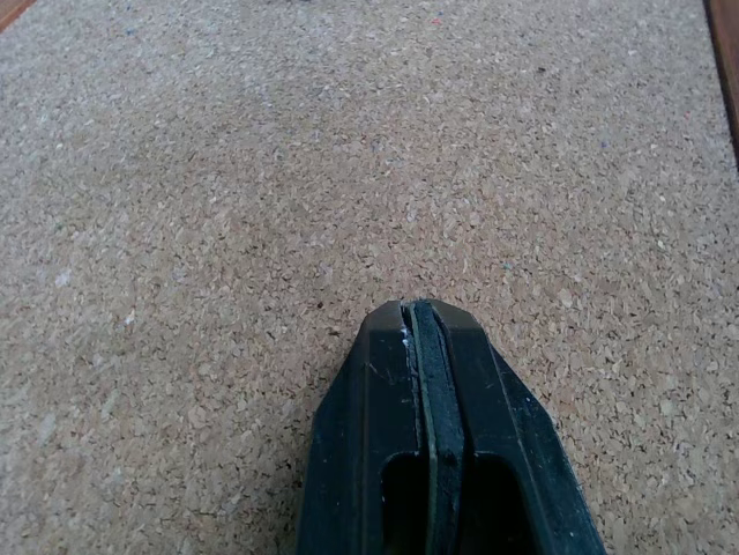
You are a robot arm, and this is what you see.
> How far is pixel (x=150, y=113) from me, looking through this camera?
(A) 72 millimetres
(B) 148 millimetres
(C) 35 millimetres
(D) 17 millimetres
B
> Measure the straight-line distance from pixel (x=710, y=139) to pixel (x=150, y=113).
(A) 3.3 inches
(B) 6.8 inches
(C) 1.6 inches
B
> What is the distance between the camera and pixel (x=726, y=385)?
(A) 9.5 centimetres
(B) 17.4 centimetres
A
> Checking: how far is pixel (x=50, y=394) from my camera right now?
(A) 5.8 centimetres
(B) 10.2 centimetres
B
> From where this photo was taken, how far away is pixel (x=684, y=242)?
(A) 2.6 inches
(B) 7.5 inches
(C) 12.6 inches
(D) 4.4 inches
D
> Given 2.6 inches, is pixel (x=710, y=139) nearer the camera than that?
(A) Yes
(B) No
B
